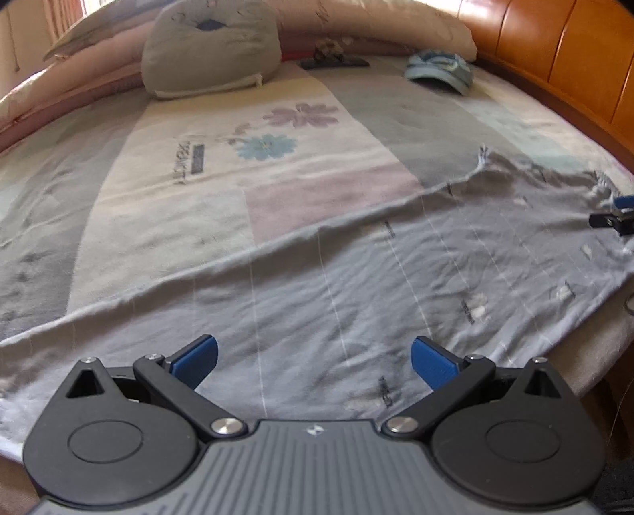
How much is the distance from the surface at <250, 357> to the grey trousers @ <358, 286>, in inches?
3.3 inches
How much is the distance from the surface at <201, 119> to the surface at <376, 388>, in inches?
17.1 inches
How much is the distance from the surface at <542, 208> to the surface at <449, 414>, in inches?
12.4 inches
